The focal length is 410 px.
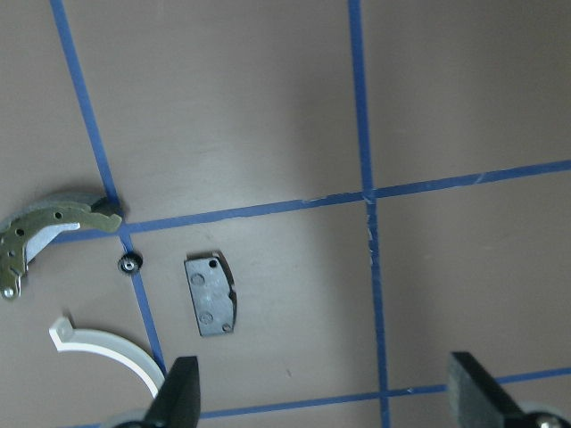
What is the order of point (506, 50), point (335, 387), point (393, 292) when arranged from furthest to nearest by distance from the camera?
point (335, 387) > point (393, 292) > point (506, 50)

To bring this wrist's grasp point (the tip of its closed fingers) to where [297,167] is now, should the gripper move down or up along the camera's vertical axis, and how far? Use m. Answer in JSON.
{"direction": "up", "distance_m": 0.103}

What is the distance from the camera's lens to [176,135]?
1.294 ft

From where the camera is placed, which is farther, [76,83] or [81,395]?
[81,395]

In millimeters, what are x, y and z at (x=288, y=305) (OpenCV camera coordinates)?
(-1, 100, 449)

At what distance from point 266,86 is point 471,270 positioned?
284 mm

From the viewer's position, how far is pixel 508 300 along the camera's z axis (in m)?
0.45

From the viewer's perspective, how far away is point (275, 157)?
401 mm

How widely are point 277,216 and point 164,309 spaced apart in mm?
164

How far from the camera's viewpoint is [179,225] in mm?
421

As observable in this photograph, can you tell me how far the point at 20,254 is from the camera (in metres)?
0.40

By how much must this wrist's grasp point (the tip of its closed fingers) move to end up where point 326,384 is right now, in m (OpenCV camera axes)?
(0.032, 0.141, 0.320)

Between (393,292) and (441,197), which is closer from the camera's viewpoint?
(441,197)

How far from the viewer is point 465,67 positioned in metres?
0.38

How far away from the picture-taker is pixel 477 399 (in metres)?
0.12

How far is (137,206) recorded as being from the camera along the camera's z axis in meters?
0.41

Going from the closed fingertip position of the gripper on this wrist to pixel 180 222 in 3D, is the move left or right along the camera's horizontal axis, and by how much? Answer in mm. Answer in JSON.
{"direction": "left", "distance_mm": 123}

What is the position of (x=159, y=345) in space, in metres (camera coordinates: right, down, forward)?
(-0.146, 0.149, 0.464)

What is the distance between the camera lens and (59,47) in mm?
371

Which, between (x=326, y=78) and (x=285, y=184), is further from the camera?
(x=285, y=184)

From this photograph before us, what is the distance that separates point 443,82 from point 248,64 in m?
0.18

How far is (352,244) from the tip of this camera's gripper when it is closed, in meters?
0.27

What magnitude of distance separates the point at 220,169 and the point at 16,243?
20.9cm

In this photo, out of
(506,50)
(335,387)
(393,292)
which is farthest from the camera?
(335,387)

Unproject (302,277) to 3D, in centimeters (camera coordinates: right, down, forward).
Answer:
(1.4, 6.9, 43.9)

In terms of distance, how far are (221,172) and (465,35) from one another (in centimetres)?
25.6

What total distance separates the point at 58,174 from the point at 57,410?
29.2 centimetres
